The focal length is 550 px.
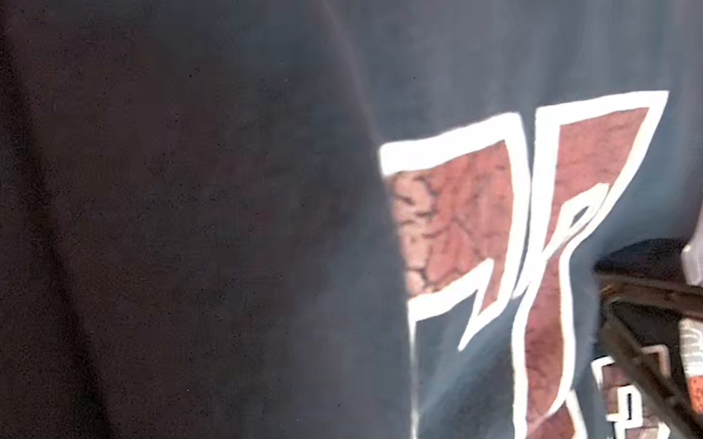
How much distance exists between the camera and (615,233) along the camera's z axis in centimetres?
21.2

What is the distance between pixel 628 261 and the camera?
8.78 inches

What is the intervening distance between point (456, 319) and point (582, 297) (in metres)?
0.10

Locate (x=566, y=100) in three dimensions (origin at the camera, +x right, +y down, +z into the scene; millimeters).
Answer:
(52, -27, 138)

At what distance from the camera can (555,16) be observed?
0.402 feet

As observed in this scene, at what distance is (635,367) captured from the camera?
210 mm

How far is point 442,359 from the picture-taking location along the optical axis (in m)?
0.12

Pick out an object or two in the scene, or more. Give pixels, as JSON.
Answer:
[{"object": "navy cloth", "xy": [215, 139]}]

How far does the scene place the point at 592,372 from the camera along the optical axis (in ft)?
0.71

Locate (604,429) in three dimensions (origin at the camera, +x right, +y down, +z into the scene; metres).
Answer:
(0.094, 0.073, 0.218)

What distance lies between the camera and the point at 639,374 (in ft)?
0.69

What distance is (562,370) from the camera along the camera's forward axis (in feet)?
0.63
